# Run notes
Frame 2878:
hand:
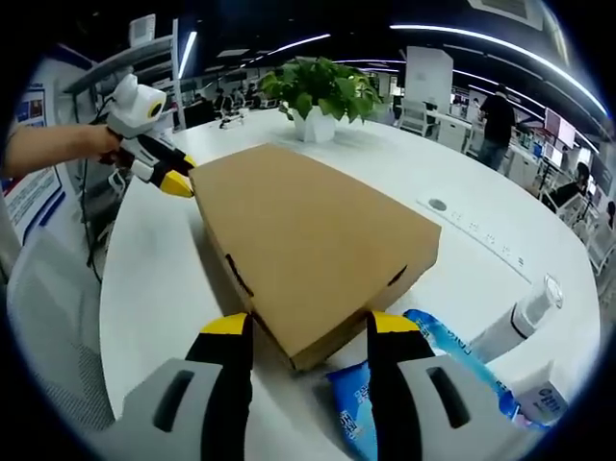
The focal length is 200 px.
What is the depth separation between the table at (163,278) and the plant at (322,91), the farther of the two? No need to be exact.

26 cm.

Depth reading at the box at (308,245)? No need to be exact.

13 cm.

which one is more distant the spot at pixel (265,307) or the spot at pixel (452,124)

The spot at pixel (452,124).

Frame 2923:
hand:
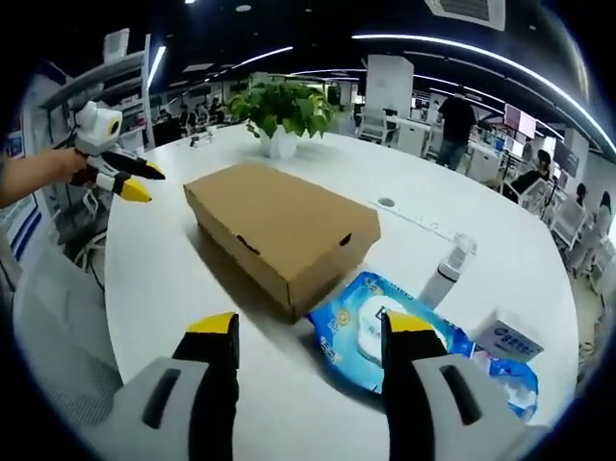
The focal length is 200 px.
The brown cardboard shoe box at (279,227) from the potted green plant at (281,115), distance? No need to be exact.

51 cm.

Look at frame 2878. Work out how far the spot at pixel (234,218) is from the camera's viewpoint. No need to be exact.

16 cm.

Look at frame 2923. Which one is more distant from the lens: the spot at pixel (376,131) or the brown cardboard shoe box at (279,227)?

The spot at pixel (376,131).

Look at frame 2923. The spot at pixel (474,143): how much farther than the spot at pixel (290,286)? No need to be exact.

185 cm.

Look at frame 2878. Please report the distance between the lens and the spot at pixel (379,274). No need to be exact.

11 cm.

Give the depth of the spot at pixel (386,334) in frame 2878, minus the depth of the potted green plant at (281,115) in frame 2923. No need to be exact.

-50 cm.

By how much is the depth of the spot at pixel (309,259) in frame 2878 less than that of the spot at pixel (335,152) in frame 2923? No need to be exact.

67 cm.

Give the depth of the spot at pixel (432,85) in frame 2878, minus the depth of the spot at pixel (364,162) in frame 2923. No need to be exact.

272 cm.

